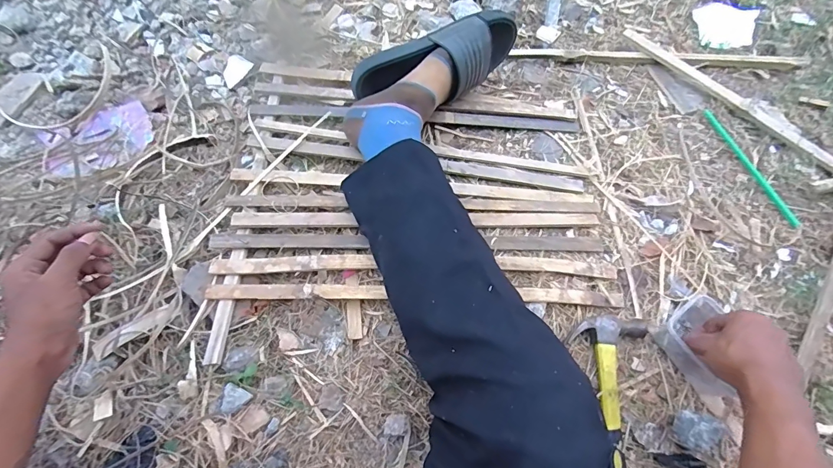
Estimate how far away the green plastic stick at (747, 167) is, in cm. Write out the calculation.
Opposite edges: (704, 109), (798, 227)
Real size ~ 22.8 cm
Size in the image = sqrt((798 - 704)**2 + (227 - 109)**2) = 151 px
Focal length ~ 390 px
Depth = focal length * real size / size in the image = 390 * 22.8 / 151 = 58.9 cm
